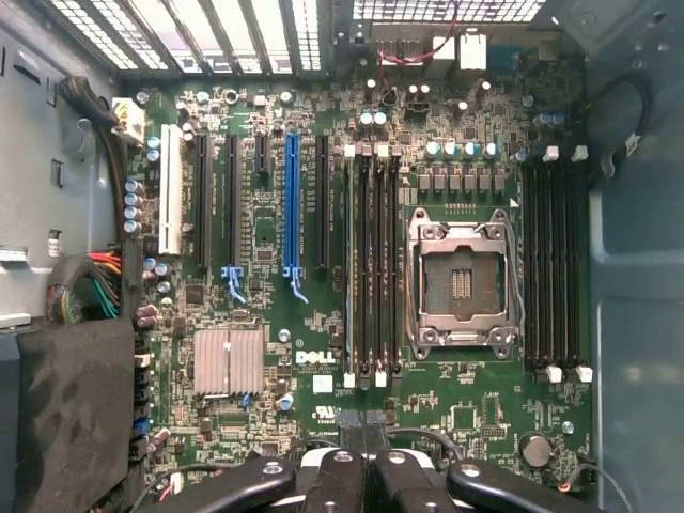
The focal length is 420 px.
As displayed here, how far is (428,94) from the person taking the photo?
292 millimetres

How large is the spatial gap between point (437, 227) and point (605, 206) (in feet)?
0.380

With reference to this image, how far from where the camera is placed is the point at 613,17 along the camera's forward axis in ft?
0.729

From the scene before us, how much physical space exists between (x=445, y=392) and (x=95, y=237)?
25.4 centimetres

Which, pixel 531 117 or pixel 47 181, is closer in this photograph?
pixel 47 181

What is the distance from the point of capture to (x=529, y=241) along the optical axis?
292 mm

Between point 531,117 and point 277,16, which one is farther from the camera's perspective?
point 531,117

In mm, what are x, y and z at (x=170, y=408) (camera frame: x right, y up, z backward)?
(-117, -101, -286)

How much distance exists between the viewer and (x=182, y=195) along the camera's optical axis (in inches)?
11.50

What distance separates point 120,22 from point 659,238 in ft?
1.070

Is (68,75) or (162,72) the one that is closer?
(68,75)

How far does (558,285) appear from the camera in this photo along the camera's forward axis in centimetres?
29.0

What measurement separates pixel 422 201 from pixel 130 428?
24.0 centimetres

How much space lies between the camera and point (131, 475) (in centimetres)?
27.0

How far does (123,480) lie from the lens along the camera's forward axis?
259mm

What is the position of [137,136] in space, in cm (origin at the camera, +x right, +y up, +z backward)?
(-13.8, 8.5, -28.4)

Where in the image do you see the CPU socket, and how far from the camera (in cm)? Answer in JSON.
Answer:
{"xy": [462, 279], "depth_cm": 29.1}

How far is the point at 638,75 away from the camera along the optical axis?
24.8cm
